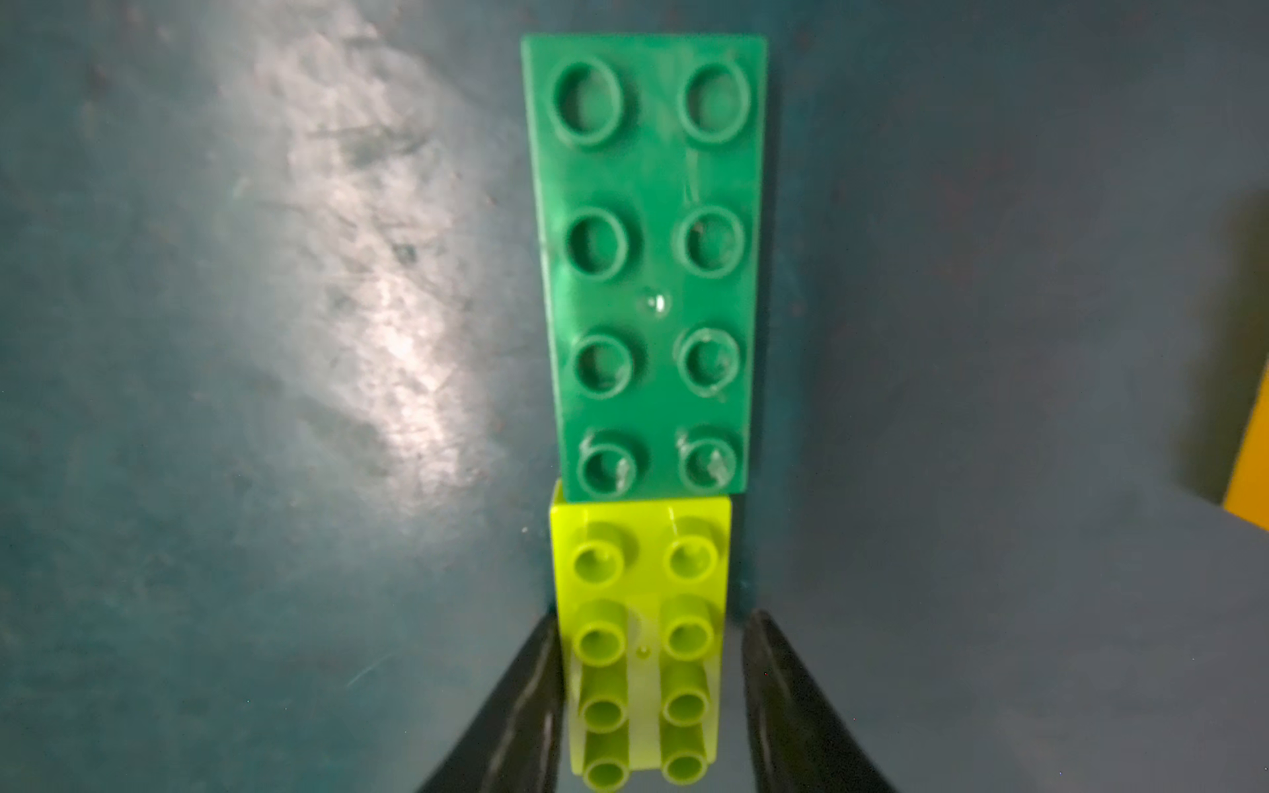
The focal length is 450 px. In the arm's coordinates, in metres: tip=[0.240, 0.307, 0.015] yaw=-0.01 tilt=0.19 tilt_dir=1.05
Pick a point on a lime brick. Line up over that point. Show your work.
Lime brick: at (642, 618)
Going straight down, the gripper lands at: (639, 646)
Gap right in the image ≈ 0.000 m
Gap up in the image ≈ 0.011 m
Image right, in the arm's axes = (cos(yaw), sin(yaw)) = (cos(-0.01), sin(-0.01)) = (1.000, -0.010)
Image up, in the arm's axes = (-sin(yaw), cos(yaw)) = (0.010, 1.000)
Move = gap right · image right + gap up · image up = 0.000 · (1.000, -0.010) + 0.011 · (0.010, 1.000) = (0.000, 0.011) m
New position = tip + move = (0.240, 0.307) + (0.000, 0.011) = (0.240, 0.318) m
Length of the move = √(0.000² + 0.011²) = 0.011 m
Lined up to begin with (within 0.02 m)? 0.011 < 0.02, so yes
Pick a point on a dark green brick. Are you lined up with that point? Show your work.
Dark green brick: at (648, 262)
Going straight down, the gripper lands at: (639, 646)
Gap right in the image ≈ 0.000 m
Gap up in the image ≈ 0.074 m
Image right, in the arm's axes = (cos(yaw), sin(yaw)) = (cos(-0.01), sin(-0.01)) = (1.000, -0.010)
Image up, in the arm's axes = (-sin(yaw), cos(yaw)) = (0.010, 1.000)
Move = gap right · image right + gap up · image up = 0.000 · (1.000, -0.010) + 0.074 · (0.010, 1.000) = (0.001, 0.074) m
New position = tip + move = (0.240, 0.307) + (0.001, 0.074) = (0.241, 0.381) m
Length of the move = √(0.001² + 0.074²) = 0.074 m
Lined up (within 0.02 m)? 0.074 ≥ 0.02, so no
